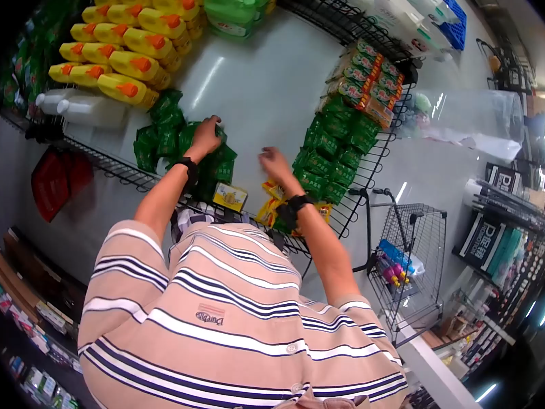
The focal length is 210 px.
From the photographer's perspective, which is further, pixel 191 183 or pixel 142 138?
pixel 191 183

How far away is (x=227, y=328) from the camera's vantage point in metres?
0.175

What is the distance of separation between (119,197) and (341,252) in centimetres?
138.4

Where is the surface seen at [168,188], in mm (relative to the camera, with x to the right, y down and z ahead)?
(-192, -30, 351)

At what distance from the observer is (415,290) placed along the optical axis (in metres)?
1.138

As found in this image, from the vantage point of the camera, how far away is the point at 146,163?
0.564 meters

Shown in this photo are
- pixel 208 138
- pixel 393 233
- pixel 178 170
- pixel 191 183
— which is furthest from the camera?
pixel 393 233

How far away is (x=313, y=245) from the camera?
0.436 m

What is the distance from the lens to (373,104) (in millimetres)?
567

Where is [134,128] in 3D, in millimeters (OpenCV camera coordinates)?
(-446, -244, 532)

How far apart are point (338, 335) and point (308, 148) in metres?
0.557

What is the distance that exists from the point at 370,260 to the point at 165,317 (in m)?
1.362

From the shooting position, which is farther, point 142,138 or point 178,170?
point 142,138

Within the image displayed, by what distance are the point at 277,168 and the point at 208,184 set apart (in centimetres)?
23.8

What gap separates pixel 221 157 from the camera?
62.7cm

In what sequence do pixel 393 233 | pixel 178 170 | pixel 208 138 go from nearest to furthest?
pixel 178 170, pixel 208 138, pixel 393 233

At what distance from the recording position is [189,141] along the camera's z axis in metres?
0.581

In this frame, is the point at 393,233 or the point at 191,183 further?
the point at 393,233

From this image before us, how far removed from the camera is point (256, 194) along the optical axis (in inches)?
35.07

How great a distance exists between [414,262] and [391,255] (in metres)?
0.437

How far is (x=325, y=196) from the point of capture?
69.4 cm

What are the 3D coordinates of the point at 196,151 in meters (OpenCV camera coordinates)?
(-0.184, -0.127, 0.471)

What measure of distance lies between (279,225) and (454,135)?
102.5 centimetres
